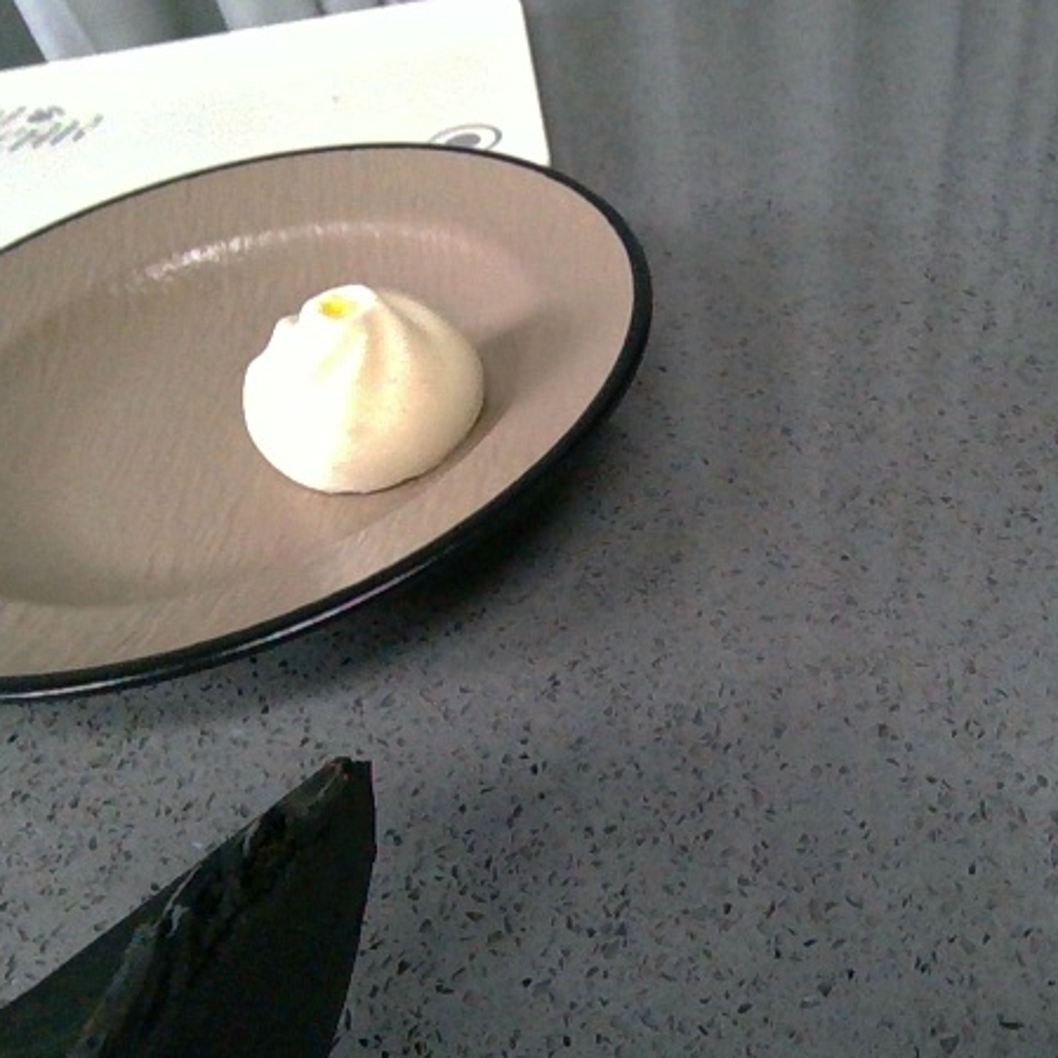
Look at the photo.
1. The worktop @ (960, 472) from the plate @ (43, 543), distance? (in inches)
Around 9.2 inches
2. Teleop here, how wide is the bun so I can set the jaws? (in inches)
Around 2.0 inches
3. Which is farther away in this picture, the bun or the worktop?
The worktop
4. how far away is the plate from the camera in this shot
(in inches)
Around 9.1 inches
